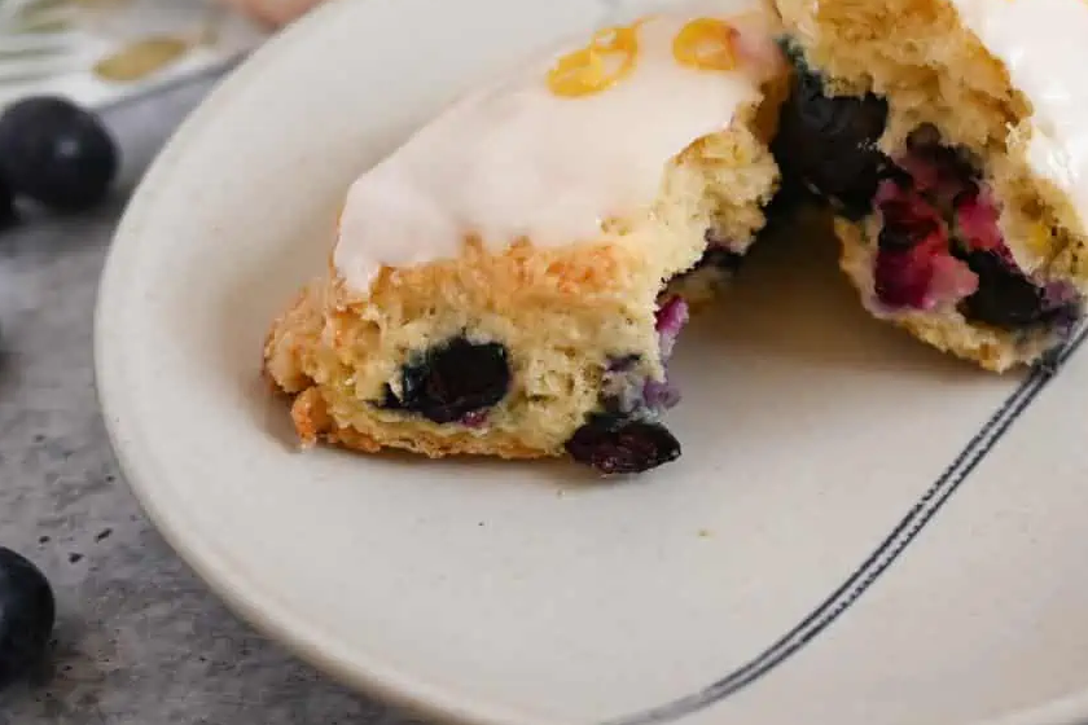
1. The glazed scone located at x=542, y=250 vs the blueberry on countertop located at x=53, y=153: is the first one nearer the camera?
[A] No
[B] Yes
B
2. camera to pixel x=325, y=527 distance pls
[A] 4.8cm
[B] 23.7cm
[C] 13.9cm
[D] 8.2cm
B
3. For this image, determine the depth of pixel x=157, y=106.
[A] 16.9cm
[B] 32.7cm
B
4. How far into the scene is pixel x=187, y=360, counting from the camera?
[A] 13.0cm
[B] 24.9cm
B
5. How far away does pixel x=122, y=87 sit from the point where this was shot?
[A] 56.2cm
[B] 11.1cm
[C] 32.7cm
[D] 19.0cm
C
